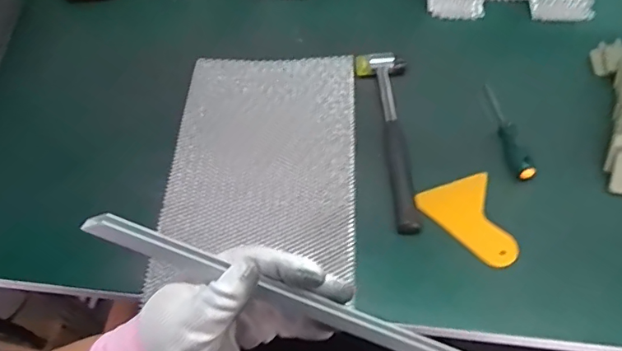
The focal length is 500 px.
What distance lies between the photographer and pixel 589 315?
0.492 m

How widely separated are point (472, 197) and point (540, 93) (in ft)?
0.565

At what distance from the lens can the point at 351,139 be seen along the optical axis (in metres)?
0.569

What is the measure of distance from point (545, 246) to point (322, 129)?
272 mm

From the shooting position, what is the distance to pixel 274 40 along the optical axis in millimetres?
700

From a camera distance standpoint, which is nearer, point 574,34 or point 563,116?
point 563,116

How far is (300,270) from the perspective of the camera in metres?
0.302

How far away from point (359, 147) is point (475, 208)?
0.141m

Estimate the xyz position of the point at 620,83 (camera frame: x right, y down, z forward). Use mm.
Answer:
(354, -105, 571)

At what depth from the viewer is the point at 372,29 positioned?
835 millimetres

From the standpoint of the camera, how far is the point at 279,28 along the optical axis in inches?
27.75

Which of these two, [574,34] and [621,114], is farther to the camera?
[574,34]

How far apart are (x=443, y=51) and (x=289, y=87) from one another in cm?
20.5

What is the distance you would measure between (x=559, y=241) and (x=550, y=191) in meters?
0.052

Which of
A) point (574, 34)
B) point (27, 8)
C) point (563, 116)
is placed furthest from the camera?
point (27, 8)

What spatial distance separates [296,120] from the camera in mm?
602

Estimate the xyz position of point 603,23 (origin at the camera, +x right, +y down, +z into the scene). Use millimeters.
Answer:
(380, -197, 648)

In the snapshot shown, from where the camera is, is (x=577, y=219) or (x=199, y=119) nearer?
(x=577, y=219)

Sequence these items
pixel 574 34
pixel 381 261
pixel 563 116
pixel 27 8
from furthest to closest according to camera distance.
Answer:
pixel 27 8, pixel 574 34, pixel 563 116, pixel 381 261

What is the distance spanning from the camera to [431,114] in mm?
580

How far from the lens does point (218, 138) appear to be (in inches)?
23.02

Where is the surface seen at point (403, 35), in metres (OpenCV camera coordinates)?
(0.160, -0.242, 0.865)

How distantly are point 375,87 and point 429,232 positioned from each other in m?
0.197
